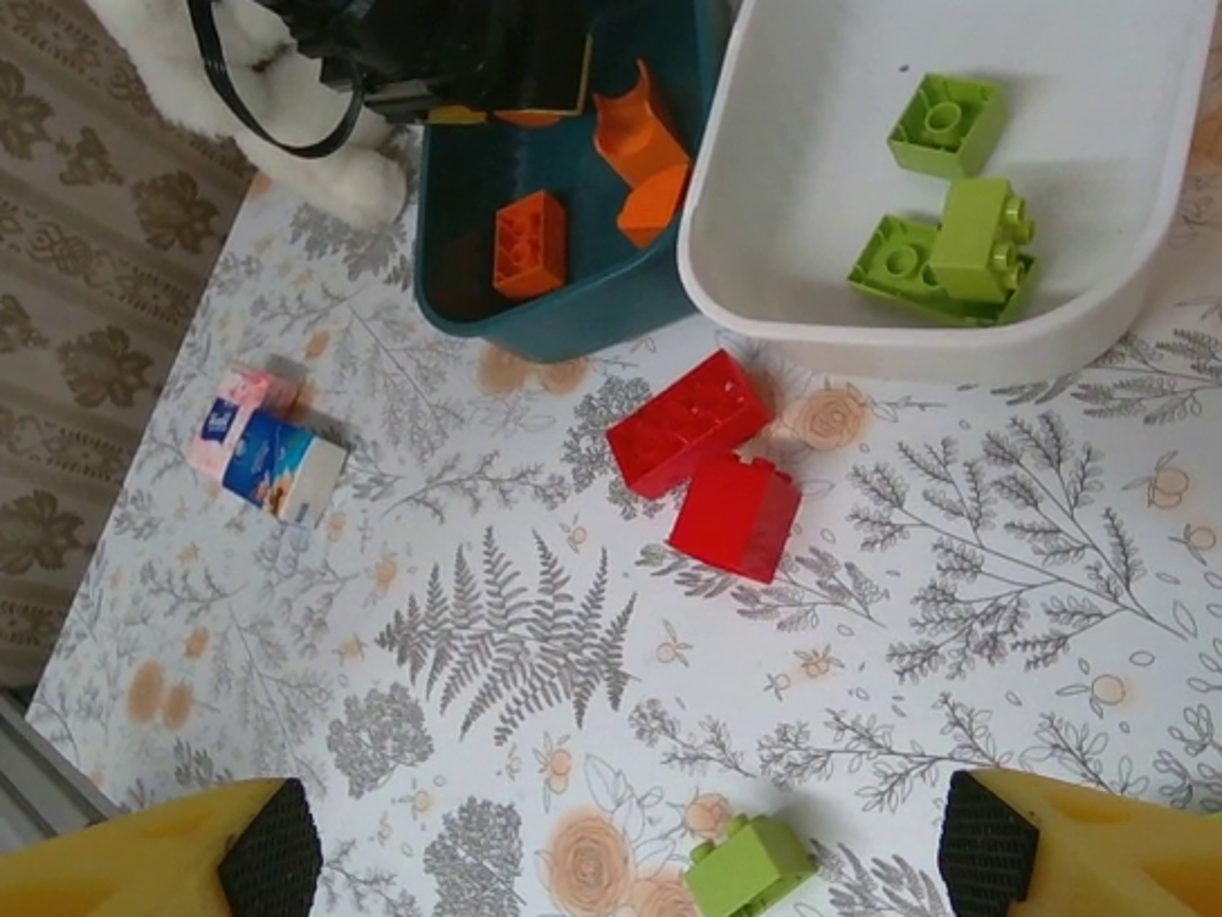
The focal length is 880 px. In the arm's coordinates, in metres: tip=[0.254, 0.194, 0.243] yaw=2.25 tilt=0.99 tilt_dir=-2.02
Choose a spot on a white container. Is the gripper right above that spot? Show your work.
White container: pixel (1090, 30)
Spot straight below the gripper: (1034, 844)
Error right in the image ~ 0.081 m
Error up in the image ~ 0.288 m
Image right, in the arm's axes = (cos(yaw), sin(yaw)) = (cos(2.25), sin(2.25)) = (-0.628, 0.778)
Image up, in the arm's axes = (-sin(yaw), cos(yaw)) = (-0.778, -0.628)
Move = error right * image right + error up * image up = 0.081 * (-0.628, 0.778) + 0.288 * (-0.778, -0.628) = (-0.275, -0.118) m
Goal = tip + move = (0.254, 0.194) + (-0.275, -0.118) = (-0.021, 0.076) m
Distance to move = sqrt((-0.275)**2 + (-0.118)**2) = 0.299 m
Lined up (within 0.02 m)? 0.299 >= 0.02, so no
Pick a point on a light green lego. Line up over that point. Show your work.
Light green lego: pixel (740, 875)
Spot straight below the gripper: (1034, 844)
Error right in the image ~ -0.085 m
Error up in the image ~ -0.006 m
Image right, in the arm's axes = (cos(yaw), sin(yaw)) = (cos(2.25), sin(2.25)) = (-0.628, 0.778)
Image up, in the arm's axes = (-sin(yaw), cos(yaw)) = (-0.778, -0.628)
Move = error right * image right + error up * image up = -0.085 * (-0.628, 0.778) + (-0.006) * (-0.778, -0.628) = (0.058, -0.062) m
Goal = tip + move = (0.254, 0.194) + (0.058, -0.062) = (0.312, 0.132) m
Distance to move = sqrt(0.058**2 + (-0.062)**2) = 0.085 m
Lined up before moving (within 0.02 m)? 0.085 >= 0.02, so no
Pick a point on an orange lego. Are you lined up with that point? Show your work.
Orange lego: pixel (531, 239)
Spot straight below the gripper: (1034, 844)
Error right in the image ~ -0.178 m
Error up in the image ~ 0.293 m
Image right, in the arm's axes = (cos(yaw), sin(yaw)) = (cos(2.25), sin(2.25)) = (-0.628, 0.778)
Image up, in the arm's axes = (-sin(yaw), cos(yaw)) = (-0.778, -0.628)
Move = error right * image right + error up * image up = -0.178 * (-0.628, 0.778) + 0.293 * (-0.778, -0.628) = (-0.116, -0.322) m
Goal = tip + move = (0.254, 0.194) + (-0.116, -0.322) = (0.138, -0.128) m
Distance to move = sqrt((-0.116)**2 + (-0.322)**2) = 0.342 m
Lined up (within 0.02 m)? 0.342 >= 0.02, so no
